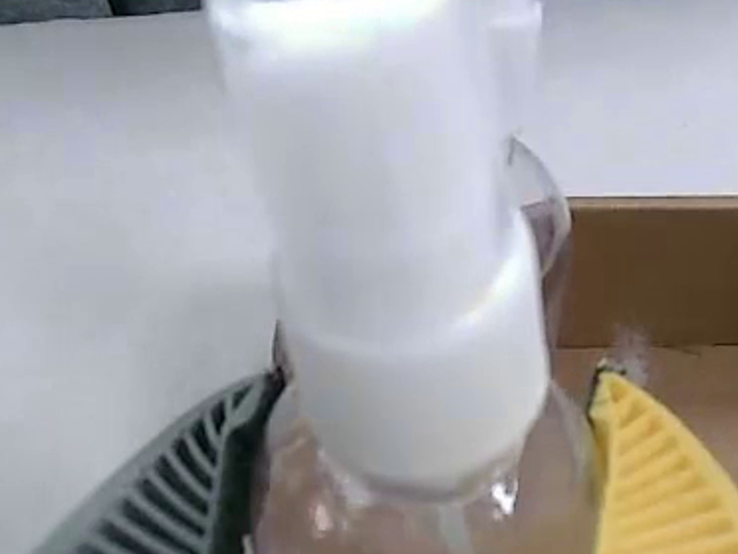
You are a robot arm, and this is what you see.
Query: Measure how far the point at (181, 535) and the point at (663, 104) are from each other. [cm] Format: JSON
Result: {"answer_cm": 28.9}
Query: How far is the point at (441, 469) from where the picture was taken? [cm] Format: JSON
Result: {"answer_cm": 9.6}
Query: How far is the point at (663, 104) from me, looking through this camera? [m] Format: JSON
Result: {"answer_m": 0.336}
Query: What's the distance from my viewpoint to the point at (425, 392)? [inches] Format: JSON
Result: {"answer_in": 3.6}
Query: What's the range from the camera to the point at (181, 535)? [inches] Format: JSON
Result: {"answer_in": 3.8}
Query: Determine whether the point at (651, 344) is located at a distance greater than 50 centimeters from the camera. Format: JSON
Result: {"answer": false}
